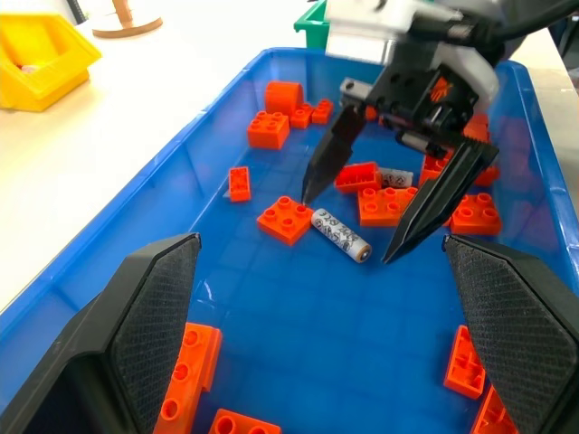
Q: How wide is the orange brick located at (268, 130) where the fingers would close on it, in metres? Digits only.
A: 0.037
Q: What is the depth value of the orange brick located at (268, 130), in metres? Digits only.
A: 0.315
